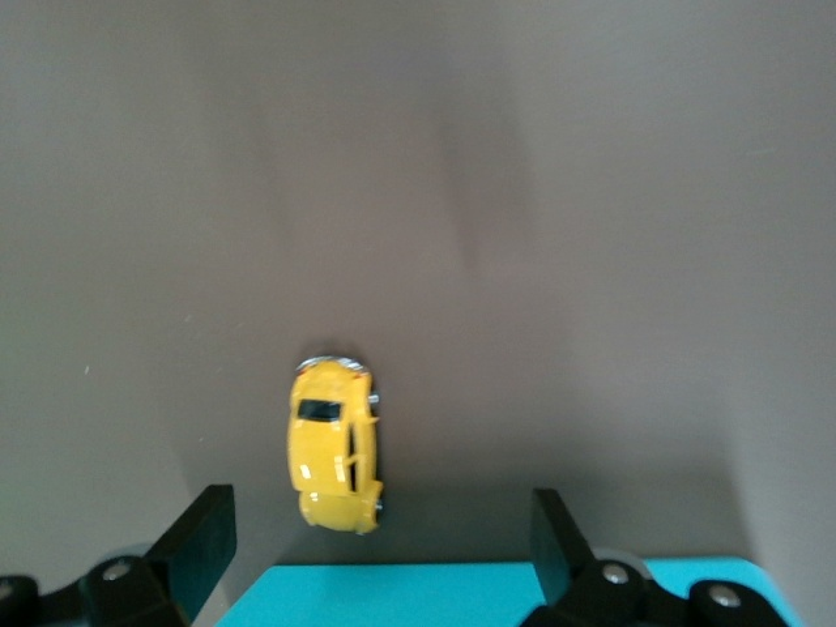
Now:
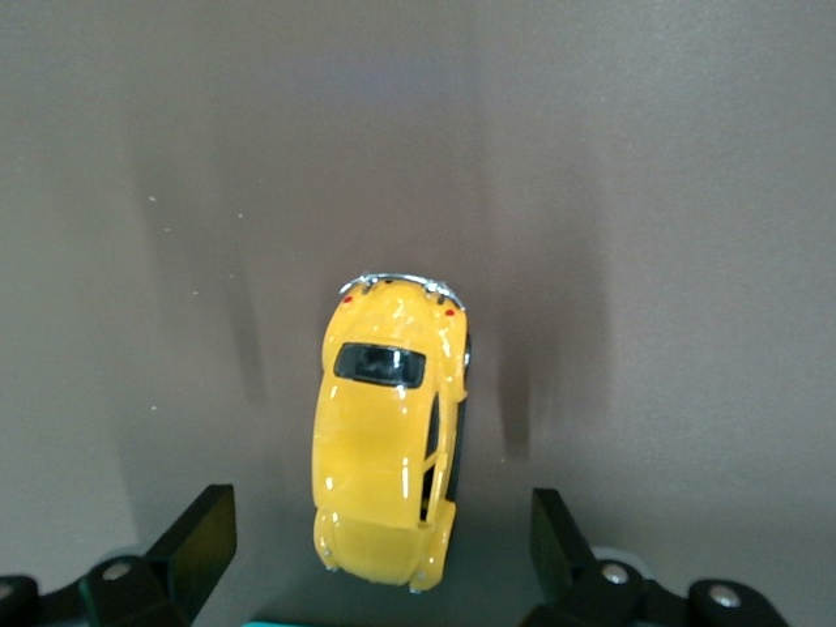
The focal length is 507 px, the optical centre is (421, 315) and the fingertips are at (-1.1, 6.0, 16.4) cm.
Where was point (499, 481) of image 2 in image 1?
[406, 465]
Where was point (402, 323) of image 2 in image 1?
[332, 385]
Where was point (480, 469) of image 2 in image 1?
[394, 459]
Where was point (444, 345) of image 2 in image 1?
[354, 395]
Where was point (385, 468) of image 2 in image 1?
[327, 465]
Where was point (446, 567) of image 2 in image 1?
[378, 518]
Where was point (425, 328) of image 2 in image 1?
[344, 386]
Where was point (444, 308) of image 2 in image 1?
[356, 373]
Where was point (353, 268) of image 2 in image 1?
[309, 349]
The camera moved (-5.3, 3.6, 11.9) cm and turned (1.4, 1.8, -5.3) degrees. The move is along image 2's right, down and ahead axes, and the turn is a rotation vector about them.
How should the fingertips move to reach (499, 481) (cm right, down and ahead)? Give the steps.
In image 1: (406, 465)
Lens distortion: small
Without the rotation = (406, 465) rotated by (-1.4, -1.8, 5.3) degrees = (375, 476)
Shift in x = 375 − 499 = -124 px
Pixels from centre = 375 − 421 = -46 px
Depth = (focal length × move right − pixels from centre × move ahead) / shift = (507 × (-5.3) − (-46) × 11.9) / (-124) = (-2687.1 − (-547.4)) / (-124) = -2139.7 / (-124) = 17.3 cm
Right of the camera = (x − centre x) × depth / focal length = (499 − 421) × 17.3 / 507 = 2.7 cm
Down from the camera = (y − centre y) × depth / focal length = (481 − 315) × 17.3 / 507 = 5.7 cm
Offset = (right, down, depth) − fingertips = (2.7, 5.7, 17.3) − (-1.1, 6.0, 16.4) = (3.8, -0.3, 0.9) cm
Between the fingers? maybe
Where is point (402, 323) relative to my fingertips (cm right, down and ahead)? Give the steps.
In image 1: (332, 385)
Lens distortion: small
Without the rotation = (332, 385) rotated by (-1.4, -1.8, 5.3) degrees = (308, 389)
Shift in x = 308 − 402 = -94 px
Pixels from centre = 308 − 421 = -113 px
Depth = (focal length × move right − pixels from centre × move ahead) / shift = (507 × (-5.3) − (-113) × 11.9) / (-94) = (-2687.1 − (-1344.7)) / (-94) = -1342.4 / (-94) = 14.3 cm
Right of the camera = (x − centre x) × depth / focal length = (402 − 421) × 14.3 / 507 = -0.5 cm
Down from the camera = (y − centre y) × depth / focal length = (323 − 315) × 14.3 / 507 = 0.2 cm
Offset = (right, down, depth) − fingertips = (-0.5, 0.2, 14.3) − (-1.1, 6.0, 16.4) = (0.6, -5.8, -2.1) cm
Between the fingers? no
